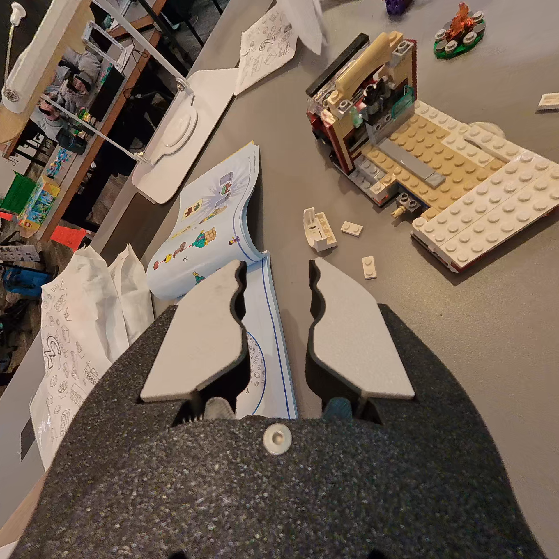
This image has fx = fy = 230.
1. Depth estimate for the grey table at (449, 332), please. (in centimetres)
Roughly 14.0 cm.
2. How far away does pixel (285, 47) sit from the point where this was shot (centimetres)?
Roughly 28.4 cm.
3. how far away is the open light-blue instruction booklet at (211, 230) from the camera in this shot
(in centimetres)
Roughly 21.0 cm.
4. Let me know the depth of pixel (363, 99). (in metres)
Roughly 0.153 m.
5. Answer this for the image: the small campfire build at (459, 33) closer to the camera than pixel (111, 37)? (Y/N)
Y.
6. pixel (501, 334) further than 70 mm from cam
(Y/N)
Y.
